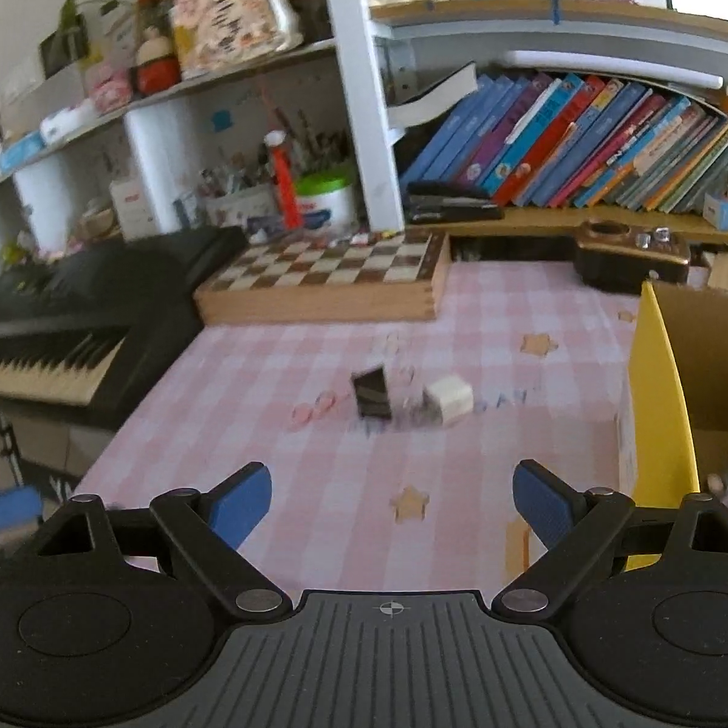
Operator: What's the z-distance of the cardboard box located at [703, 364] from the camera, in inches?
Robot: 10.0 in
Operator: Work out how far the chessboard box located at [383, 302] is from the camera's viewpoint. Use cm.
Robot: 45.5 cm
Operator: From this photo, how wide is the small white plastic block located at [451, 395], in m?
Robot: 0.033 m
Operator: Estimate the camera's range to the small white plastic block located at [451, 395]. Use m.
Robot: 0.328 m
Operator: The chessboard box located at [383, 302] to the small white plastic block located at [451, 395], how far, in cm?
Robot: 16.1 cm
